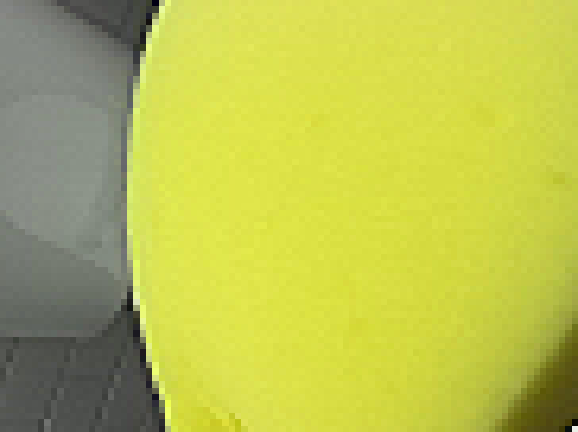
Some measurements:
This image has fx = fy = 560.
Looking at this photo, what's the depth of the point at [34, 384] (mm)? 732
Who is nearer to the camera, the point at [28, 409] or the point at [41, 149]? point at [41, 149]
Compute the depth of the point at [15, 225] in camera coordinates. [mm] 531
